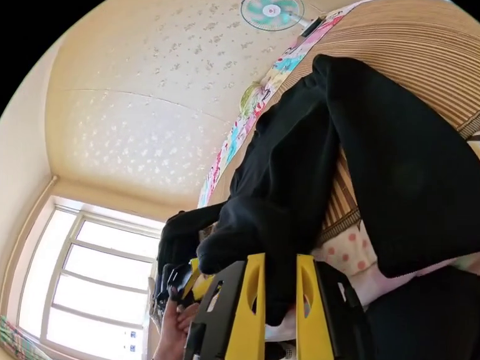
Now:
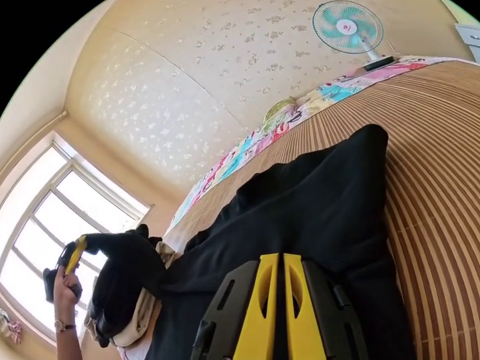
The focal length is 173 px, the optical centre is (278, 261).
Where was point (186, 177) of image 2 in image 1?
[192, 184]
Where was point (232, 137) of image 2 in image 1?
[219, 134]
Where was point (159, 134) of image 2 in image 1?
[154, 157]
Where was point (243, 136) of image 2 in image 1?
[228, 129]
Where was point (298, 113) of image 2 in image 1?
[266, 90]
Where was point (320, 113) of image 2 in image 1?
[283, 83]
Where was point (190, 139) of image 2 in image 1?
[183, 150]
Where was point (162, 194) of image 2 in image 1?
[175, 207]
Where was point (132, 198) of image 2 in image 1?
[150, 220]
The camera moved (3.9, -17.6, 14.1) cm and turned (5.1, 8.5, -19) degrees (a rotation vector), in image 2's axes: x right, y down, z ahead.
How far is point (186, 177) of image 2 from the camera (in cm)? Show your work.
In image 1: (192, 184)
Lens distortion: too large to triangulate
Estimated depth ≈ 160.6 cm
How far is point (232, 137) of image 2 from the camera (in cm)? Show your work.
In image 1: (219, 134)
Lens distortion: too large to triangulate
Estimated depth ≈ 122.3 cm
